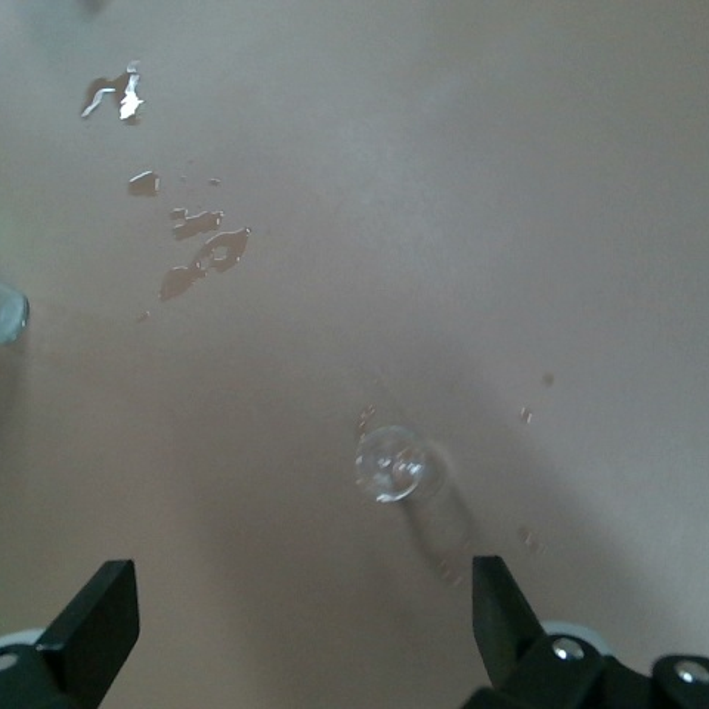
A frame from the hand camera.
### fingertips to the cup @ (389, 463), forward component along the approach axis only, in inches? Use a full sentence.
The along-axis distance from the fingertips to the cup @ (389, 463) works out to 11 inches.

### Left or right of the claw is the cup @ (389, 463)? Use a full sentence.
From the hand's current position, the cup @ (389, 463) is to the right.

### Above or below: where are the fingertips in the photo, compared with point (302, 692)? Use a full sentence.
The fingertips appear above point (302, 692) in the photo.

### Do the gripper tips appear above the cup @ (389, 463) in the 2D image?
No.

